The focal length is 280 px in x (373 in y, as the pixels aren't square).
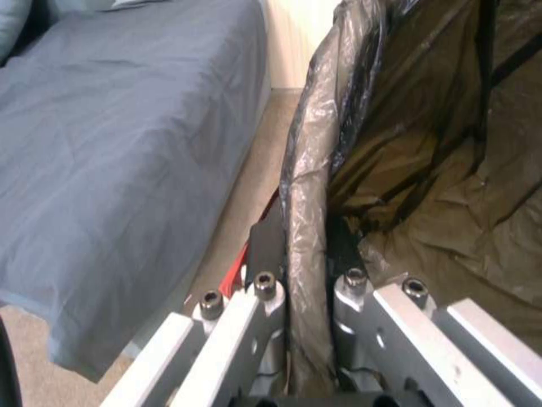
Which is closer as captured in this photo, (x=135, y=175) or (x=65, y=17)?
(x=135, y=175)

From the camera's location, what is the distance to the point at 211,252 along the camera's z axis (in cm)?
69.0

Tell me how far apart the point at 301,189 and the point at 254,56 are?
70.8 centimetres

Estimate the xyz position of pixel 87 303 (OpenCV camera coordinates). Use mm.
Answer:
(-232, 90, 352)

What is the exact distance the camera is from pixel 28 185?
1.446 ft

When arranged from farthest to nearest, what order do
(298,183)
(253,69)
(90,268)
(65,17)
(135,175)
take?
(65,17)
(253,69)
(135,175)
(90,268)
(298,183)

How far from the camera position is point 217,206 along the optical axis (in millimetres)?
588

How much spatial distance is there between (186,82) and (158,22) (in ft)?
1.01

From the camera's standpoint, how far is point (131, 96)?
0.54 meters

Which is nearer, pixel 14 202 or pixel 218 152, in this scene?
pixel 14 202

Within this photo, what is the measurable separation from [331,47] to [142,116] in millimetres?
454

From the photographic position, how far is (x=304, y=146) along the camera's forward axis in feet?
0.36

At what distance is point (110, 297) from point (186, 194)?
17.4cm

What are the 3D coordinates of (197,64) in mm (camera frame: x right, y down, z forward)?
(-148, -223, 571)

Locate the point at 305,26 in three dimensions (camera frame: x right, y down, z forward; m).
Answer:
(0.113, -0.429, 0.868)

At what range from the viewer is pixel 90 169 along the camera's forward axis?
1.407ft

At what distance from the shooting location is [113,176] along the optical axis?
41.4 cm

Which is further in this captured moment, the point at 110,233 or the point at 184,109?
the point at 184,109

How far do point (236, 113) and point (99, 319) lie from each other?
0.42 m

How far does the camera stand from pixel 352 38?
0.380 feet

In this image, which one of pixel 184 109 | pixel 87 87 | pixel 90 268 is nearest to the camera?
pixel 90 268

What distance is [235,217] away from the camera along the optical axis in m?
0.73

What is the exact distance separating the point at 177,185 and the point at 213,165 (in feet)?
0.36
